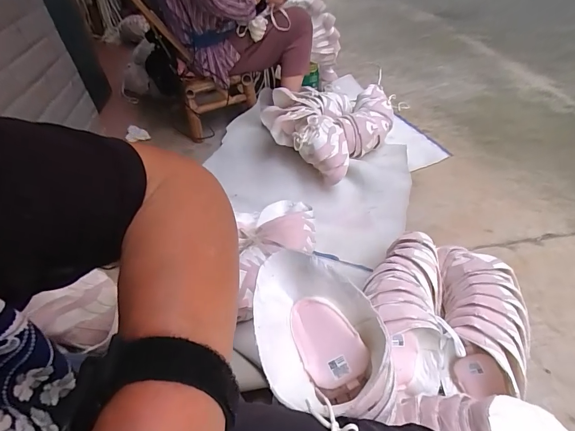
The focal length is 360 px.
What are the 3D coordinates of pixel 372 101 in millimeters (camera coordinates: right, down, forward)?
(318, -427, 1308)

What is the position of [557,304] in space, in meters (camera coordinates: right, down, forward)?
(0.671, 0.221, 0.839)

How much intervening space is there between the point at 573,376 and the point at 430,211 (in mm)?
541

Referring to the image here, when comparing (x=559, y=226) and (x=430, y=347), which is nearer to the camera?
(x=430, y=347)

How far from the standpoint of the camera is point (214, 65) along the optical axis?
1.268 meters

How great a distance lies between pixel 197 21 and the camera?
1.250 metres

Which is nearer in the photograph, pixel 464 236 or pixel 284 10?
pixel 464 236

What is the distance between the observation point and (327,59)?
1.481m

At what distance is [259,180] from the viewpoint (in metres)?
1.306

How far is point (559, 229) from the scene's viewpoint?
39.51 inches

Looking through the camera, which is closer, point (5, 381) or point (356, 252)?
point (5, 381)

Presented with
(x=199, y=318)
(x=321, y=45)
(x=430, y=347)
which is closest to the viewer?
(x=199, y=318)

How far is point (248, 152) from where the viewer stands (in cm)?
139.7

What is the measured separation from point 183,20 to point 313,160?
0.634 metres

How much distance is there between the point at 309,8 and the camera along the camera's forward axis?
1.307 metres

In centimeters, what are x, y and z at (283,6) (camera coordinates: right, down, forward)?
(-1.0, -73.7, 125.7)

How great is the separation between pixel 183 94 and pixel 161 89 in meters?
0.161

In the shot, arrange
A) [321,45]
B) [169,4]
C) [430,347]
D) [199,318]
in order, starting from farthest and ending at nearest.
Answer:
1. [321,45]
2. [169,4]
3. [430,347]
4. [199,318]

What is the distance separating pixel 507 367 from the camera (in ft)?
2.010

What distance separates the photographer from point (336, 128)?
120.4 cm

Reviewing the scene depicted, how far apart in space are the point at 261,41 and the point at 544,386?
1287mm

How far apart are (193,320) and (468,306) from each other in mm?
681

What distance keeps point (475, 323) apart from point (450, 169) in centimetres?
73.9
